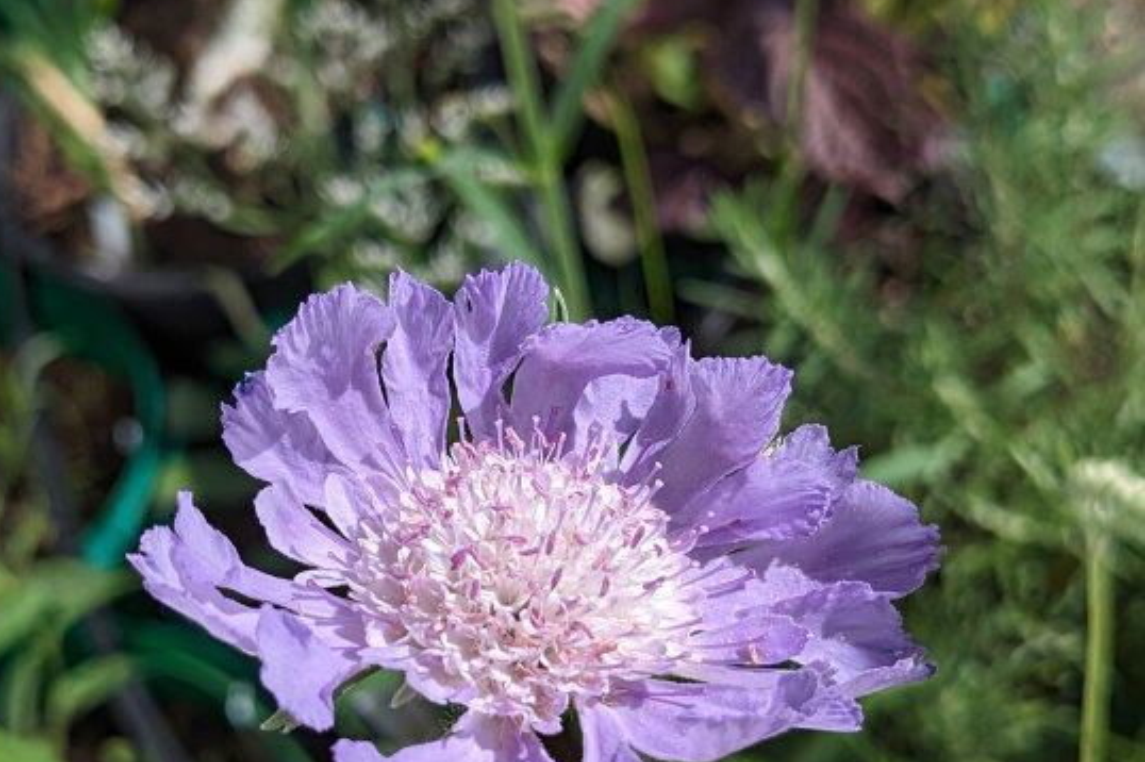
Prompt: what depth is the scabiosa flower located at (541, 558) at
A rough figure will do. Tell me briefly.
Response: From the lens, the scabiosa flower located at (541, 558) is about 8 inches away.

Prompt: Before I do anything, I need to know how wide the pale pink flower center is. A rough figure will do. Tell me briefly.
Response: To grasp the pale pink flower center, the gripper must open about 1 inch.

